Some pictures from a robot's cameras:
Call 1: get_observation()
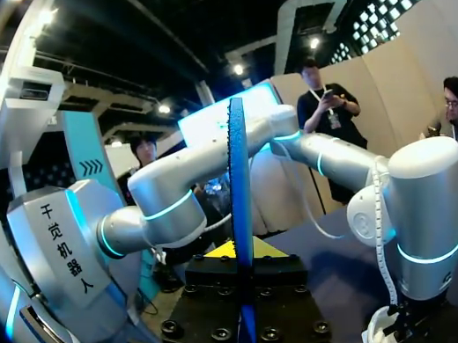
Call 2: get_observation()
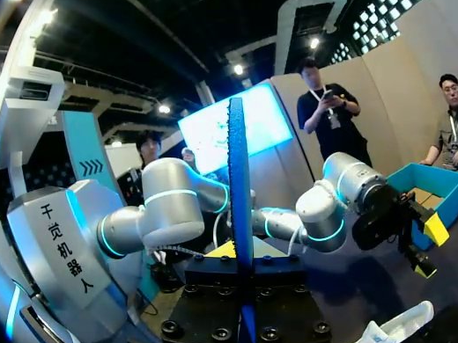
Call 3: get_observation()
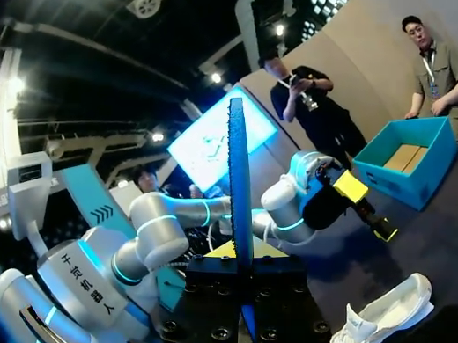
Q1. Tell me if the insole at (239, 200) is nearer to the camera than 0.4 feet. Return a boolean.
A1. True

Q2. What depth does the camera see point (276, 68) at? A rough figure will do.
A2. It's about 5 feet away.

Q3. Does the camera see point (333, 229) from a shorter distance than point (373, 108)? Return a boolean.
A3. True

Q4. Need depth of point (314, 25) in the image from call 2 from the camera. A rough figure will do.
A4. Roughly 12 feet from the viewpoint.

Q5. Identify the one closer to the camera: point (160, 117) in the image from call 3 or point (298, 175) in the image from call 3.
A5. Closer: point (298, 175) in the image from call 3

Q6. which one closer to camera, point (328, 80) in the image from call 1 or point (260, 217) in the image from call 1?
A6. The nearer one is point (328, 80) in the image from call 1.

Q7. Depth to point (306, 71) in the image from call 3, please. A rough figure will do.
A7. About 4 feet from the camera.

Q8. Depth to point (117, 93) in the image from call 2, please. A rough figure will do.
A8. Approximately 14 feet.

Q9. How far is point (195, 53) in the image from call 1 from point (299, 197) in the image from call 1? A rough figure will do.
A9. ~14 feet

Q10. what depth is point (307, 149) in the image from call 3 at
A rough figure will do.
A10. About 6 feet from the camera.

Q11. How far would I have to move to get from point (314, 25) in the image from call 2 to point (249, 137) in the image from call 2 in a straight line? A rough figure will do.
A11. Around 16 feet, point to point.

